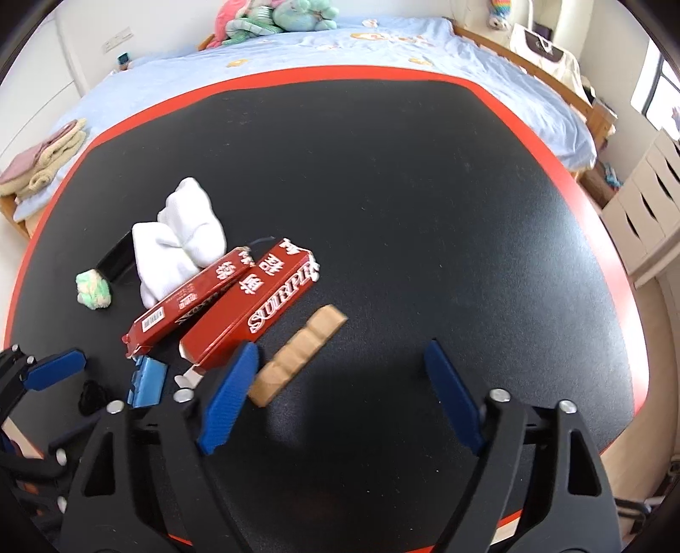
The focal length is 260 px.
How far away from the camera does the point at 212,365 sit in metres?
0.11

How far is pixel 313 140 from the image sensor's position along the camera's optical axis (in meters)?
0.20

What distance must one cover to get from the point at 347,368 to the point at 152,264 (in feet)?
0.36

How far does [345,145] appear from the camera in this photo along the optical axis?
19.3 centimetres

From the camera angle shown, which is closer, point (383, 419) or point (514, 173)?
point (383, 419)

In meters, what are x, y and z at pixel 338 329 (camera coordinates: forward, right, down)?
(0.124, -0.001, 0.026)

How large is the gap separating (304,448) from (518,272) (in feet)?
0.51

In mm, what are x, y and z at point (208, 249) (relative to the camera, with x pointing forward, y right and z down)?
(126, -69, -14)

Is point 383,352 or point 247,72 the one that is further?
point 247,72

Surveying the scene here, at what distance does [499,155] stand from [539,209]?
0.221ft

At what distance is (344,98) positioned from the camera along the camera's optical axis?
0.786ft

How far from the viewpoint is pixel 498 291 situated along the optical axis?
132mm

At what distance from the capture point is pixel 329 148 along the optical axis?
19.1cm

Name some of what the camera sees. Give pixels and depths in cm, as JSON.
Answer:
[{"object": "tan segmented block", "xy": [298, 353], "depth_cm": 11.5}]

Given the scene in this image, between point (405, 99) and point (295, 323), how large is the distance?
26.8cm

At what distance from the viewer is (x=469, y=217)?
6.19 inches

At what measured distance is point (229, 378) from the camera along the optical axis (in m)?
0.08

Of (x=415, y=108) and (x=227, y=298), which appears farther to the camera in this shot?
(x=415, y=108)
